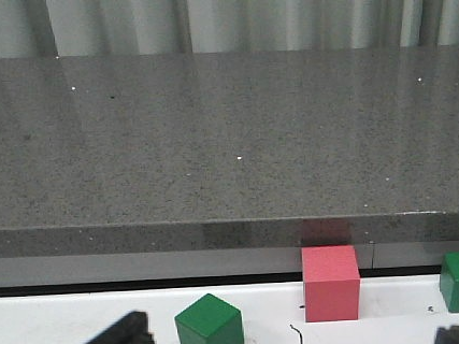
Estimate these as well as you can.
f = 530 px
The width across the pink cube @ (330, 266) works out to 6 centimeters.
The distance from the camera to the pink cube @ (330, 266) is 57 centimeters.
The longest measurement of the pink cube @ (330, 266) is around 8 centimeters.
